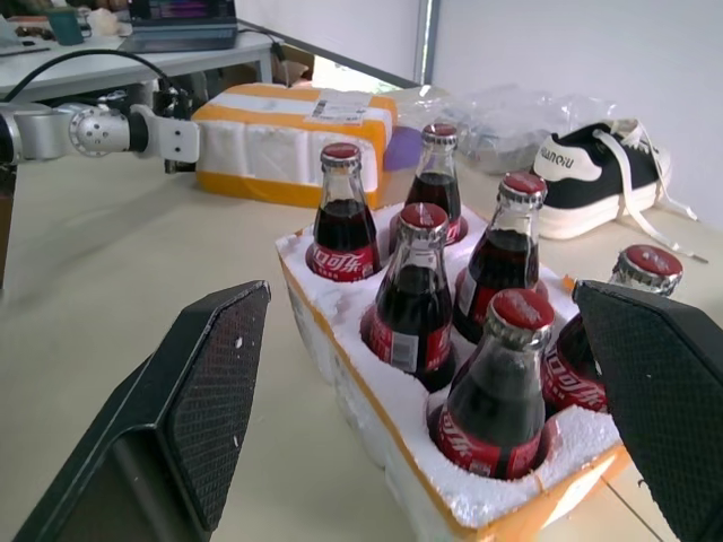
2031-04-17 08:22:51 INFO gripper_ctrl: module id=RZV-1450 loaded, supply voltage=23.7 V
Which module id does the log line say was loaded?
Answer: The log line says module RZV-1450 was loaded.
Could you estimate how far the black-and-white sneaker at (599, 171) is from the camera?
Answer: 51.0 cm.
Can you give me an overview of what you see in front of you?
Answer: Several glass bottles of dark drink stand in a white foam holder on a pale tabletop, with my two black gripper jaws in the foreground. Behind them are a foam package bound with orange tape, some clear plastic packaging and a lace-up shoe. Part of another robot arm reaches in from the left, and a laptop sits on a desk in the background.
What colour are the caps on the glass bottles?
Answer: Red
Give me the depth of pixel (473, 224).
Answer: 38.2 cm.
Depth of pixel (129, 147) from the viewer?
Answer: 51.8 cm.
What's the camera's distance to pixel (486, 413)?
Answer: 20.7 cm.
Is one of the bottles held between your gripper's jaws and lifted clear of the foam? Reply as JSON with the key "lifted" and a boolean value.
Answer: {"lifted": false}
